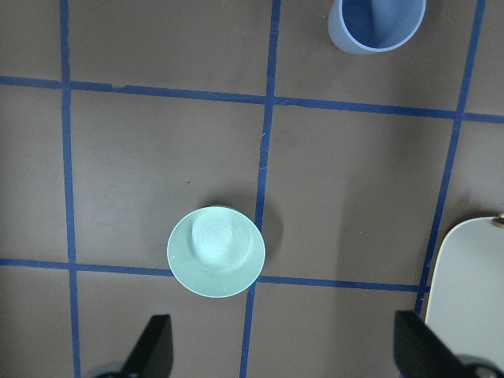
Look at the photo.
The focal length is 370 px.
To be level with the mint bowl at pixel (216, 253), the gripper must still advance 12.8 in.
Taken left-right from the claw, the mint bowl at pixel (216, 253) is located 2.4 in left.
